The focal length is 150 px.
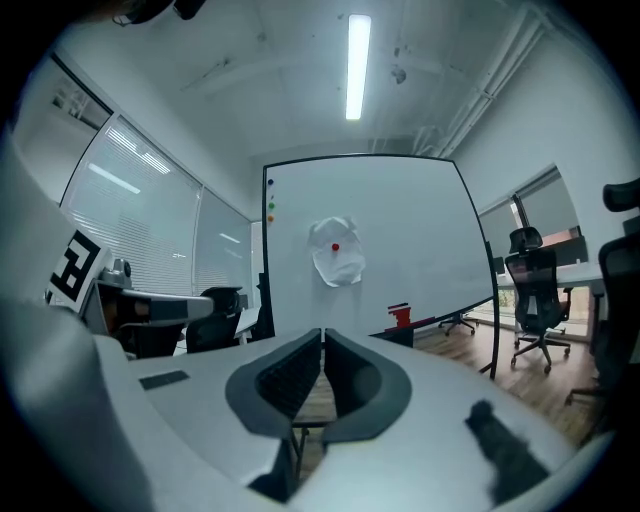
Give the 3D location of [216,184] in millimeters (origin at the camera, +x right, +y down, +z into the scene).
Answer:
(-1542, -1033, 1823)

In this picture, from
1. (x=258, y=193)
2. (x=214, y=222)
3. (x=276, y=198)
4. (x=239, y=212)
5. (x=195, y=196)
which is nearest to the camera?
(x=276, y=198)

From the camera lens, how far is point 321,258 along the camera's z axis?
0.62m

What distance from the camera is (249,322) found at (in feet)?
4.76

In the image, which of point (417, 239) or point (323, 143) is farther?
point (323, 143)

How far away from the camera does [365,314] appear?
0.58 metres

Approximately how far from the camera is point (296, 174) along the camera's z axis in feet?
2.33

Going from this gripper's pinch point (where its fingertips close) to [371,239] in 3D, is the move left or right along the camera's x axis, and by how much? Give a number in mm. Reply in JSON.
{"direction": "right", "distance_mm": 221}

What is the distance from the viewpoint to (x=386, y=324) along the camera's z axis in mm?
568

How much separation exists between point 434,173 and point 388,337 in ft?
3.02

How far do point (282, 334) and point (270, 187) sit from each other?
0.69 m

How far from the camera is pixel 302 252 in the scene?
632mm

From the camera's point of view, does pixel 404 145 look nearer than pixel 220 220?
No

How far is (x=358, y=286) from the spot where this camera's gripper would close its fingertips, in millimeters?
523

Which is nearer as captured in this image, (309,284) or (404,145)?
(309,284)

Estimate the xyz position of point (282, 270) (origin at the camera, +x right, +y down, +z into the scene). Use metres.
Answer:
(-0.166, 0.065, 0.620)

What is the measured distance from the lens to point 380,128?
2.12m

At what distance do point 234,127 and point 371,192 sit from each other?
277.7cm

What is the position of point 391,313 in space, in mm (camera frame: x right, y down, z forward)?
(290, 244, 575)

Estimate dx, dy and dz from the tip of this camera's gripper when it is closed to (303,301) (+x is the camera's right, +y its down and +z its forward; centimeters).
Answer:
(-6.8, 13.5, 48.8)

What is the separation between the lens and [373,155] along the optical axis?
28.56 inches

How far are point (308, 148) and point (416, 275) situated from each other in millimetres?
3042

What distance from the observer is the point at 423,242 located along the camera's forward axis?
24.65 inches

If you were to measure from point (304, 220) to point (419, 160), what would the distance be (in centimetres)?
77.7

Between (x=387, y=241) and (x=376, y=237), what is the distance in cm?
5.3

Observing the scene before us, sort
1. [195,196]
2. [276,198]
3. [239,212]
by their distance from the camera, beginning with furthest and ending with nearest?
[239,212]
[195,196]
[276,198]

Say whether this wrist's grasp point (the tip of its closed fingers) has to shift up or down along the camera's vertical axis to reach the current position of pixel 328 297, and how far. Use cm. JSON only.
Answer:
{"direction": "down", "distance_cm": 11.8}
